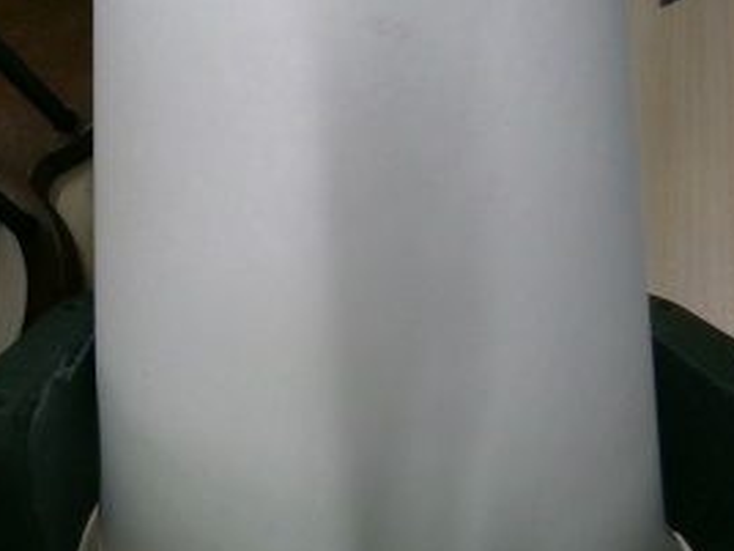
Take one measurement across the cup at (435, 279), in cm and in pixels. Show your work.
Real size ≈ 5.7 cm
Endpoints: (97, 279), (644, 279)
Size in the image = 644 - 97 = 547 px
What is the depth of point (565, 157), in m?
0.054
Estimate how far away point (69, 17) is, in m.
0.207
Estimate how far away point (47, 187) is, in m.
0.192
